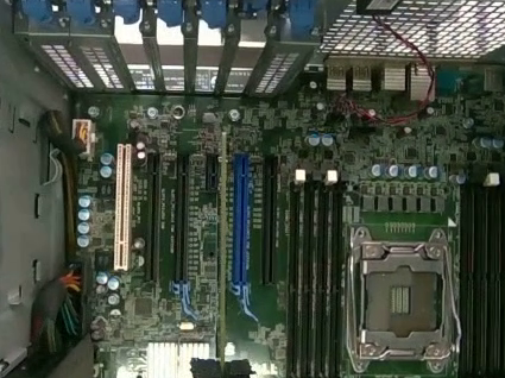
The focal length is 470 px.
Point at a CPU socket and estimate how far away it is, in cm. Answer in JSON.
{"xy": [398, 301], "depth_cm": 33.2}
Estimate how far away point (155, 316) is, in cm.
33.0
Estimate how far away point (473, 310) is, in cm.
33.3
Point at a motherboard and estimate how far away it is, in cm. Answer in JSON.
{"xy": [320, 233], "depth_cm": 33.1}
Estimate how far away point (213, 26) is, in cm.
22.2
